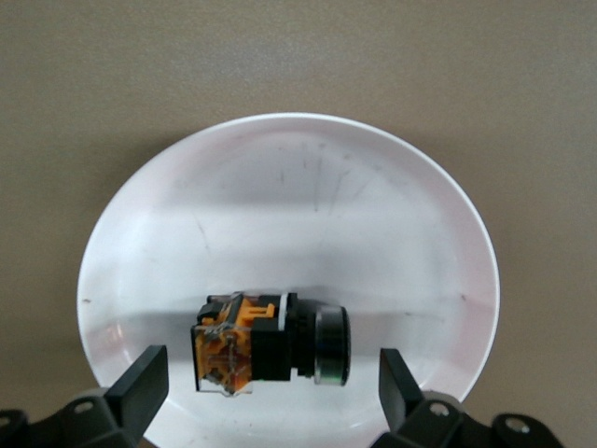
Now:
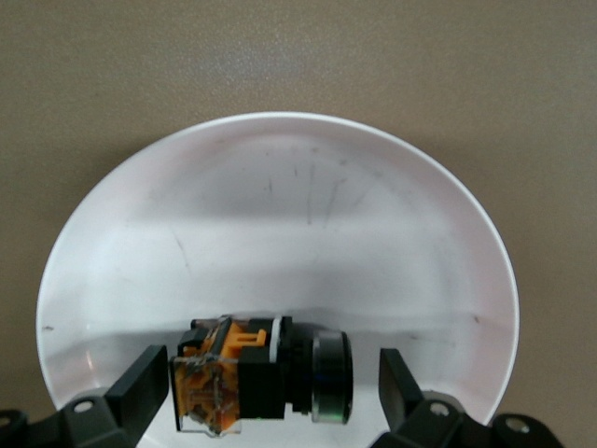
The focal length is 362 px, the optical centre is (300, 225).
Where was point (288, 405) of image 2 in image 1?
[294, 369]
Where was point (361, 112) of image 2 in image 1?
[363, 112]
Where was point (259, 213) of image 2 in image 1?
[272, 201]
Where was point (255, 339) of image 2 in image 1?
[264, 311]
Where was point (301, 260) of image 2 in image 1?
[308, 244]
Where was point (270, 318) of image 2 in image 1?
[278, 295]
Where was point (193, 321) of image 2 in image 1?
[209, 297]
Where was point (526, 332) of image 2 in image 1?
[508, 311]
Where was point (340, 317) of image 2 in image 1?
[340, 294]
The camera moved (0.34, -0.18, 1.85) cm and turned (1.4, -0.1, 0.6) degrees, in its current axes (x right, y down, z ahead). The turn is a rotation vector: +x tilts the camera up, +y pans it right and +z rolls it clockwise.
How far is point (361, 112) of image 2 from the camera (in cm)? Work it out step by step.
In image 1: (363, 112)
Lens distortion: small
With the camera's turn undone = (363, 112) rotated by (-1.4, 0.1, -0.6) degrees = (362, 121)
Shift in y = 121 - 112 = 9 px, too small to triangulate
Depth ~ 13.6 cm
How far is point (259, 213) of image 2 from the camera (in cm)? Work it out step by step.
In image 1: (272, 201)
Lens distortion: small
With the camera's turn undone = (272, 201) rotated by (-1.4, 0.1, -0.6) degrees = (272, 210)
Shift in x = 272 - 259 = 13 px
Pixels from centre = 272 - 300 = -28 px
Depth = (focal length * move right - pixels from centre * move ahead) / shift = (362 * 0.34 - (-28) * 1.85) / 13 = (123.08 - (-51.8)) / 13 = 174.88 / 13 = 13.5 cm
